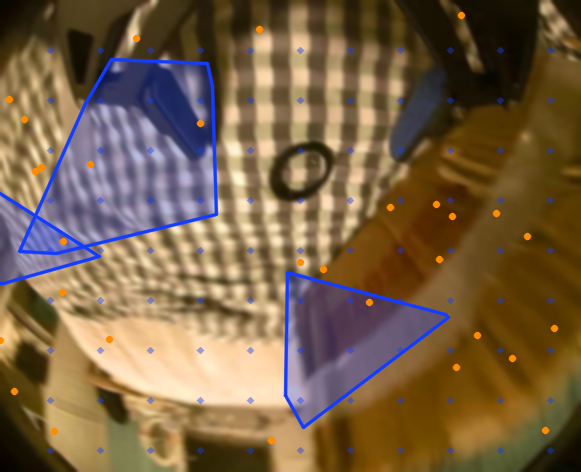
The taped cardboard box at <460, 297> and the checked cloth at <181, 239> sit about 0.172m from each other.
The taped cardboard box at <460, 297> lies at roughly 0.063m from the camera.
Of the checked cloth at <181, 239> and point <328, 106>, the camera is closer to point <328, 106>.
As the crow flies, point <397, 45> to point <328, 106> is 0.057m.
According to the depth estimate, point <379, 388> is 0.070m from the camera.
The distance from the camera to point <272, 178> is 0.123m.
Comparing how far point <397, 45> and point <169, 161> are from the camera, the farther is point <169, 161>.
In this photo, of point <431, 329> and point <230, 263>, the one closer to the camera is point <431, 329>.
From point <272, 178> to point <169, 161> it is 0.066m.
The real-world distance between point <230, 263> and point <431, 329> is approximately 0.142m.
